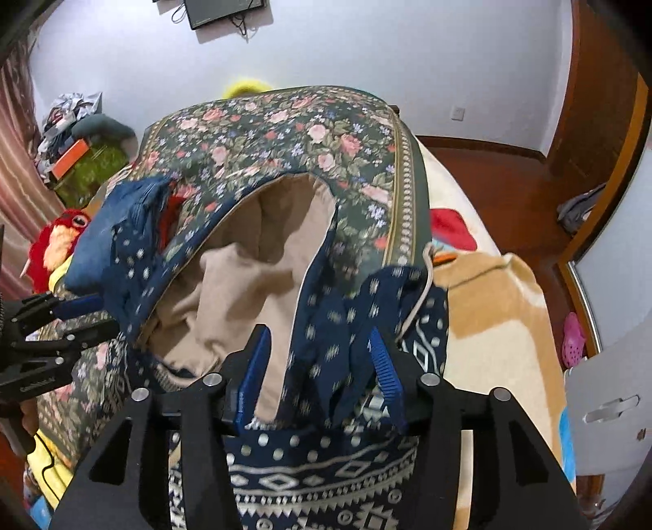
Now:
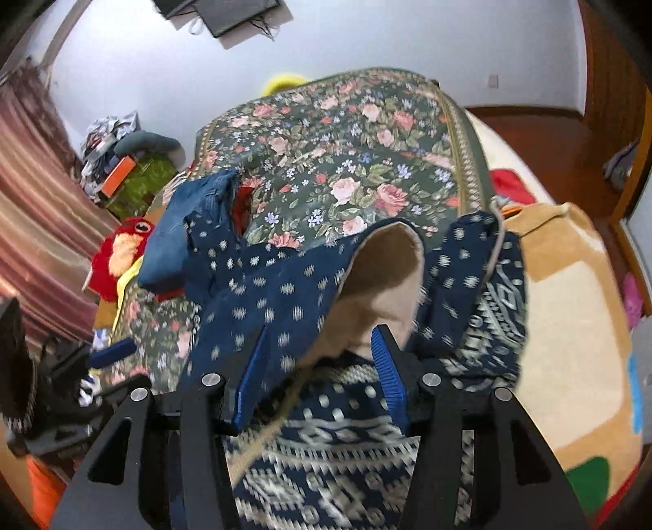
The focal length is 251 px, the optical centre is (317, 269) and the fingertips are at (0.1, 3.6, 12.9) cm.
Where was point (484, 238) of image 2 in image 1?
[400, 296]
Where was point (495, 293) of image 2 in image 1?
[410, 351]
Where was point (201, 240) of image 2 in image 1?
[124, 249]
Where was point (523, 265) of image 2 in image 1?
[447, 321]
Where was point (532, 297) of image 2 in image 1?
[452, 356]
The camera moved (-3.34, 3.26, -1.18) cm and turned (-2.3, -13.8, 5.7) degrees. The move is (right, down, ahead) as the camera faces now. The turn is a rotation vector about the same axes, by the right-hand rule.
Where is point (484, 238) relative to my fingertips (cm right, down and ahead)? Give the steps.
Same point in image 1: (400, 296)
Lens distortion: too large to triangulate
Depth ≈ 19.2 cm
Right of the camera ≈ 15.2 cm
Down from the camera ≈ -2.9 cm
From the fingertips = (right, down, depth) − fingertips = (15.2, -2.9, 19.2) − (0.1, 3.6, 12.9) = (15.1, -6.5, 6.3) cm
Between the fingers? no
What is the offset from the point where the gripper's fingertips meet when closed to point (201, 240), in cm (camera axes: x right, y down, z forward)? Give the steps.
Same point in image 1: (124, 249)
Lens distortion: too large to triangulate
Depth ≈ 31.5 cm
Right of the camera ≈ -15.8 cm
Down from the camera ≈ -4.0 cm
From the fingertips = (right, down, depth) − fingertips = (-15.8, -4.0, 31.5) − (0.1, 3.6, 12.9) = (-15.9, -7.6, 18.6) cm
Between the fingers? no
